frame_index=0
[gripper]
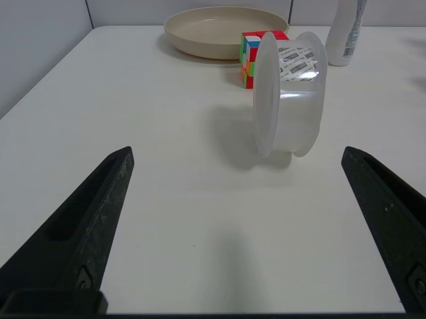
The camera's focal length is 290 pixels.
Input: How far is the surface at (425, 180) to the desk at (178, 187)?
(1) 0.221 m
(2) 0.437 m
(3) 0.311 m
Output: (1)
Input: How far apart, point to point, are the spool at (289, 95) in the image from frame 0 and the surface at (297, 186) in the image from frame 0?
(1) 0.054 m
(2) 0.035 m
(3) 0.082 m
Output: (3)
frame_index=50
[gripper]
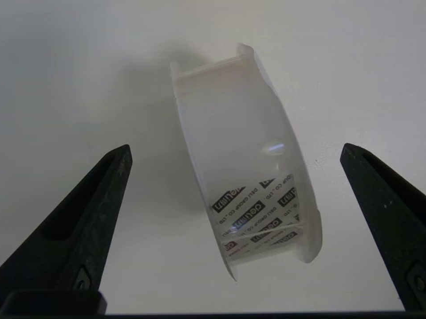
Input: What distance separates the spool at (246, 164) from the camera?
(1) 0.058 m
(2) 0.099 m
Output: (2)
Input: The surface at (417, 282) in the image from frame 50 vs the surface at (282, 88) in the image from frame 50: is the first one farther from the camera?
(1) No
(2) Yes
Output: (1)
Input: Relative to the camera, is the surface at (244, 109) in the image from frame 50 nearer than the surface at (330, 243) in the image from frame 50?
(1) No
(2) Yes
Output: (2)
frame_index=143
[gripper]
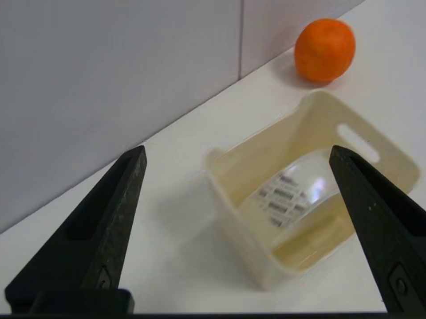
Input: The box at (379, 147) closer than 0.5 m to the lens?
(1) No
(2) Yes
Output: (2)
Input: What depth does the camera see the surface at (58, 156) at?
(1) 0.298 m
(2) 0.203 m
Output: (1)
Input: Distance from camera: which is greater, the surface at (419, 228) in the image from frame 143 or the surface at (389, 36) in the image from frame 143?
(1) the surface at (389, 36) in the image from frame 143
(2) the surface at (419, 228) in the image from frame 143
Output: (1)
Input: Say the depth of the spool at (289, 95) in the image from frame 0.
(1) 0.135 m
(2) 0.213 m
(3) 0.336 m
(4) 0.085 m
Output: (2)
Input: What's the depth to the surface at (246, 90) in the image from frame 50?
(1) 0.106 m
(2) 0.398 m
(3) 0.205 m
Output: (1)
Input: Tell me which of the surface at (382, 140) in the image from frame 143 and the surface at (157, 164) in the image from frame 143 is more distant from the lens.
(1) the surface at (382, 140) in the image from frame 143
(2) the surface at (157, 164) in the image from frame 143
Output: (2)
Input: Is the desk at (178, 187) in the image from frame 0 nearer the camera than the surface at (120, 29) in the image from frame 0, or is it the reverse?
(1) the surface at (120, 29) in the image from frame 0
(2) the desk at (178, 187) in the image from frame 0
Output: (2)
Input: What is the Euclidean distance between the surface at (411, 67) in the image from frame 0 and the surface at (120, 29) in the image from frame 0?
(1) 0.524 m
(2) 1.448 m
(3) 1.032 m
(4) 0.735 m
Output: (1)
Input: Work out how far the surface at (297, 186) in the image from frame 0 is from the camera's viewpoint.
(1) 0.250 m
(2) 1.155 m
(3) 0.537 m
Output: (1)
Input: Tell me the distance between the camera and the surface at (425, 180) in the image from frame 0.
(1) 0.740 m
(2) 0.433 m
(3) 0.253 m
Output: (3)
